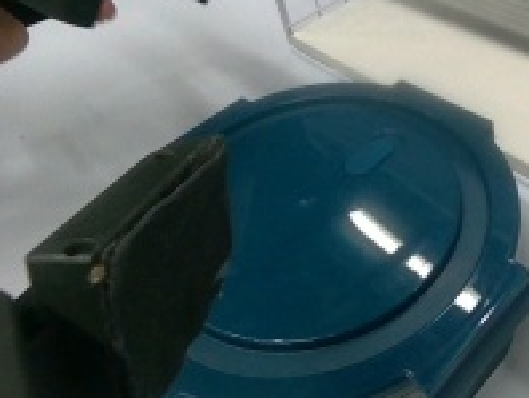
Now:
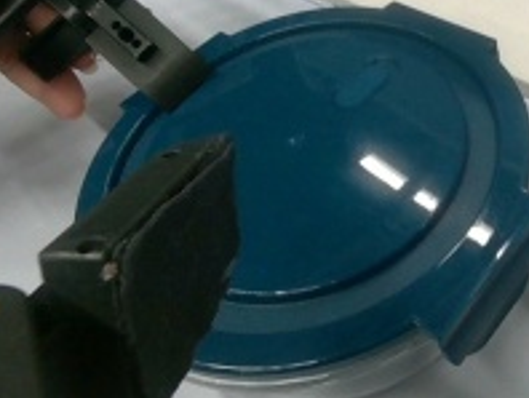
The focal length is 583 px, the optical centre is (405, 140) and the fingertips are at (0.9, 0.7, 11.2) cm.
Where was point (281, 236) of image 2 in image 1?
[289, 290]
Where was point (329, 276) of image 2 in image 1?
[326, 329]
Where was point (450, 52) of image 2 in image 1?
[450, 130]
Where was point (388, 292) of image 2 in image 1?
[380, 348]
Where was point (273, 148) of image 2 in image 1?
[283, 207]
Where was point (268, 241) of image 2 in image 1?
[271, 293]
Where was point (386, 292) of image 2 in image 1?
[378, 348]
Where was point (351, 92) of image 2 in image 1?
[359, 161]
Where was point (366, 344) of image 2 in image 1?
[360, 393]
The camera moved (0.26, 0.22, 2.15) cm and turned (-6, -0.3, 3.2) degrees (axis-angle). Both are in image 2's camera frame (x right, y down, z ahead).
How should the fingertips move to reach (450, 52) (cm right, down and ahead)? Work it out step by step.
Same point in image 1: (450, 130)
Lens distortion: small
With the camera's turn undone = (450, 130) rotated by (6, 0.3, -3.2) degrees = (451, 66)
Shift in y = 66 - 52 = 14 px
Pixels from centre = 66 - 140 = -74 px
Depth = (focal length * move down - pixels from centre * move ahead) / shift = (583 * 0.22 - (-74) * 2.15) / 14 = (128.26 - (-159.1)) / 14 = 287.36 / 14 = 20.5 cm
Right of the camera = (x - centre x) * depth / focal length = (450 - 405) * 20.5 / 583 = 1.6 cm
Down from the camera = (y - centre y) * depth / focal length = (52 - 140) * 20.5 / 583 = -3.1 cm
Offset = (right, down, depth) - fingertips = (1.6, -3.1, 20.5) - (0.9, 0.7, 11.2) = (0.7, -3.8, 9.3) cm
Between the fingers? no
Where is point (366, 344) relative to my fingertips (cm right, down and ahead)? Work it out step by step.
Same point in image 1: (360, 393)
Lens distortion: small
With the camera's turn undone = (360, 393) rotated by (6, 0.3, -3.2) degrees = (377, 325)
Shift in y = 325 - 344 = -19 px
Pixels from centre = 325 - 140 = 185 px
Depth = (focal length * move down - pixels from centre * move ahead) / shift = (583 * 0.22 - 185 * 2.15) / (-19) = (128.26 - 397.75) / (-19) = -269.49 / (-19) = 14.2 cm
Right of the camera = (x - centre x) * depth / focal length = (366 - 405) * 14.2 / 583 = -0.9 cm
Down from the camera = (y - centre y) * depth / focal length = (344 - 140) * 14.2 / 583 = 5.0 cm
Offset = (right, down, depth) - fingertips = (-0.9, 5.0, 14.2) - (0.9, 0.7, 11.2) = (-1.8, 4.3, 3.0) cm
Between the fingers? no
